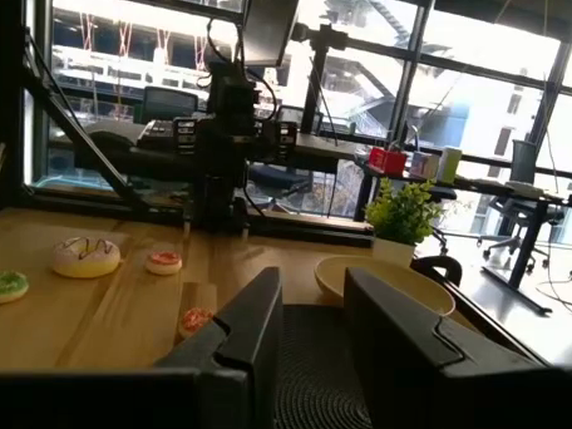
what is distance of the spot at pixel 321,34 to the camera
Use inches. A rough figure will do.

Roughly 57in from the viewpoint.

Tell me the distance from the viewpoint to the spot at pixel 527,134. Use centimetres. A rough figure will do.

Roughly 375cm.

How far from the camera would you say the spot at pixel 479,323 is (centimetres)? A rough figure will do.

I'd estimate 57cm.

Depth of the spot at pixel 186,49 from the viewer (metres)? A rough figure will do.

Looks like 3.24m.

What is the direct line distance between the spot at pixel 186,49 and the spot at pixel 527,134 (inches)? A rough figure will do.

They're about 123in apart.

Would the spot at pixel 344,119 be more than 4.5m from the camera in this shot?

No.

